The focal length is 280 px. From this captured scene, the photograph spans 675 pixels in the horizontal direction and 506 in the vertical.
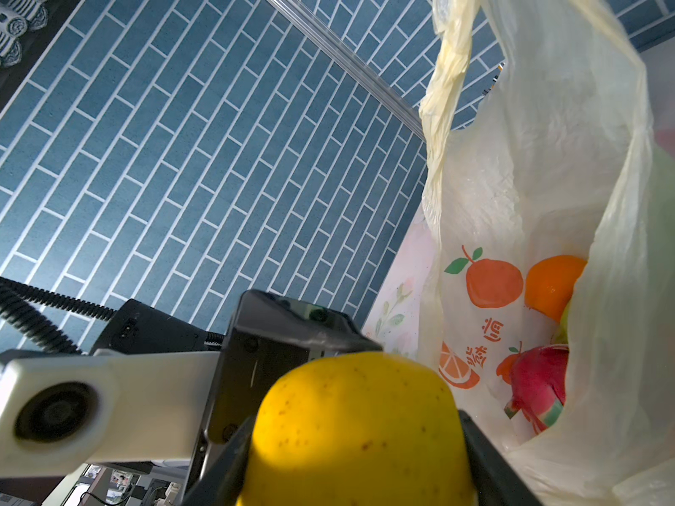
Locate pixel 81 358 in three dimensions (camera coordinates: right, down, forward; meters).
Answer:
(-0.089, 0.034, 0.102)

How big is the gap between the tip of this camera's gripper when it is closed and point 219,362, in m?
0.070

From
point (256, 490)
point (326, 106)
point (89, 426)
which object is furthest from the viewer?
point (326, 106)

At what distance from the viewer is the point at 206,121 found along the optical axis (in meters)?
0.671

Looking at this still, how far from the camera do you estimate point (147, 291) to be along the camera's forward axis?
64.1 cm

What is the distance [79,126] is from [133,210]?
17.0 cm

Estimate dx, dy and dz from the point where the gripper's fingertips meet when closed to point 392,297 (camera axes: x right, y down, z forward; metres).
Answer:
(0.133, 0.049, 0.597)

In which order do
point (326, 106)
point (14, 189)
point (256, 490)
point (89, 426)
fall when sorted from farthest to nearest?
point (326, 106) > point (14, 189) > point (89, 426) > point (256, 490)

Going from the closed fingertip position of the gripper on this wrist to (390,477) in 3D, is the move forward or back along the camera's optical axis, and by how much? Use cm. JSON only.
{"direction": "back", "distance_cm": 2.6}

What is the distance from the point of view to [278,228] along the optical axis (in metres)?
0.732

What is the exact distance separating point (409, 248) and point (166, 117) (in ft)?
2.036

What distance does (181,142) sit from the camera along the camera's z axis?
2.151 feet

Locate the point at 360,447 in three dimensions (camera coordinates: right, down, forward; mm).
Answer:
(6, 45, 69)

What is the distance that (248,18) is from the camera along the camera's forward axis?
69.5cm

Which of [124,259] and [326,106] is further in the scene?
[326,106]

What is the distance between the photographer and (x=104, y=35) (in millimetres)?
608

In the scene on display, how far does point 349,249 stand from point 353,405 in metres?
0.726

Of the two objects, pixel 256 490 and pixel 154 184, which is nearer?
pixel 256 490

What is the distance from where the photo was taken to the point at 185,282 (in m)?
0.666

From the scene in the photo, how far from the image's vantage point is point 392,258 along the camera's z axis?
2.758ft

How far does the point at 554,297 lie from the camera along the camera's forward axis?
11.57 inches

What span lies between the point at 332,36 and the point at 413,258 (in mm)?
560

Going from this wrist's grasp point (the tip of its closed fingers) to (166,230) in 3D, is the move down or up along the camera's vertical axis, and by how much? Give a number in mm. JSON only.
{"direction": "up", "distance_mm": 99}

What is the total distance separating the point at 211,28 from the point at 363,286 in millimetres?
681

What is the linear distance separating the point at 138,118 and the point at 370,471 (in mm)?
768

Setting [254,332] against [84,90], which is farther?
[84,90]

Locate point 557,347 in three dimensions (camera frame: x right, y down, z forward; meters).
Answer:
(0.209, 0.084, 0.257)
